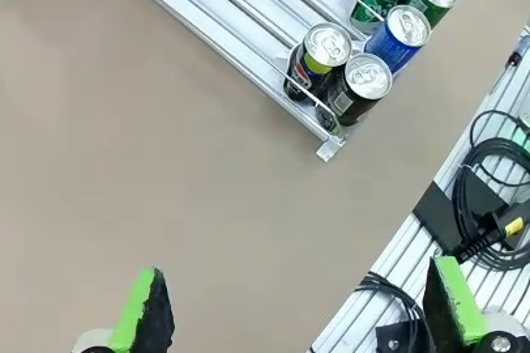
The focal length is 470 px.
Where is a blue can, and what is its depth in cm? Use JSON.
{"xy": [402, 33], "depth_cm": 47.8}
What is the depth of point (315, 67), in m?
0.477
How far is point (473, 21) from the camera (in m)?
0.689
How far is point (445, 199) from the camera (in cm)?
73.4
